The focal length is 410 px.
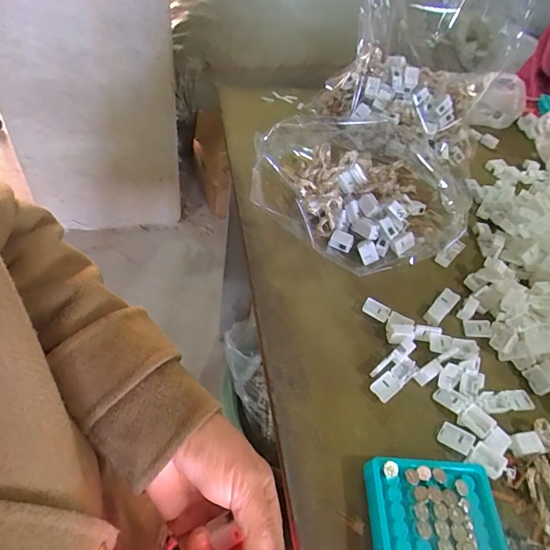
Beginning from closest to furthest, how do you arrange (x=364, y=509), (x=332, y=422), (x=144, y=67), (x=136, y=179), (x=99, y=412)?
(x=99, y=412), (x=364, y=509), (x=332, y=422), (x=144, y=67), (x=136, y=179)

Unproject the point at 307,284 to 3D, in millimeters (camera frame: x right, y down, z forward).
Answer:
(36, 10, 454)

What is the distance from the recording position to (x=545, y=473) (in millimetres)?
343

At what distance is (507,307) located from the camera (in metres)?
0.44

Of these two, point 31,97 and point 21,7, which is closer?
point 21,7

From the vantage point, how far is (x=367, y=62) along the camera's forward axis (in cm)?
58.4

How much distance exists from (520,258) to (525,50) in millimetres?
1289

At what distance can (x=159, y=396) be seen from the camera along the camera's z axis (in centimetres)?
26.5

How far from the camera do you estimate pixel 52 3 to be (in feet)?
2.79

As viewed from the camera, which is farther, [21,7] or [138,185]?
[138,185]

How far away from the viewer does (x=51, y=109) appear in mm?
1045

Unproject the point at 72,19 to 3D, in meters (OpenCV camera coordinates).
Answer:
(-0.435, -0.547, 0.880)

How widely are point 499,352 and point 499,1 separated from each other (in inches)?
17.80

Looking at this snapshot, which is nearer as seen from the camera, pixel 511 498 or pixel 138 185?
pixel 511 498

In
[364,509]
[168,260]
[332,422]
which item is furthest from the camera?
[168,260]

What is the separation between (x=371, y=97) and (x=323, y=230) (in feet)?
0.73

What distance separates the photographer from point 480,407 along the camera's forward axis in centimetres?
37.7

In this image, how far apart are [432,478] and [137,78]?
1047 millimetres

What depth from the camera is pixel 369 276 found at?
0.47 m

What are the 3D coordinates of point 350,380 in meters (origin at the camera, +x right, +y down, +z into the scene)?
(0.072, 0.100, 0.388)

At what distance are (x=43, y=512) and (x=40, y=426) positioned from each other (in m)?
0.04

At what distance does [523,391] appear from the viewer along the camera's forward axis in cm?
39.9

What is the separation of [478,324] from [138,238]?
1.19 meters
